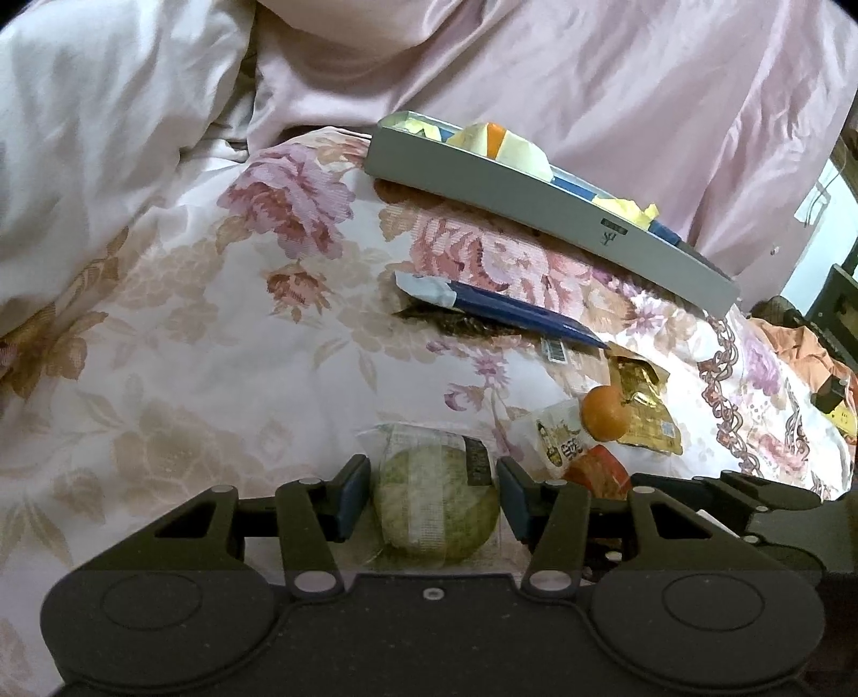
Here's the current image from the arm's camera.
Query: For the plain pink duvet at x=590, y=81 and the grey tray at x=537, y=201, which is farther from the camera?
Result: The plain pink duvet
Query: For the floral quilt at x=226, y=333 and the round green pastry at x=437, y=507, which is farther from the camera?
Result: The floral quilt
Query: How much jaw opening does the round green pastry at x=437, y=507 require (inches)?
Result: Approximately 1.7 inches
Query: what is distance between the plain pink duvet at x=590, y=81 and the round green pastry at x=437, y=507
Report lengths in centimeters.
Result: Approximately 60.7 centimeters
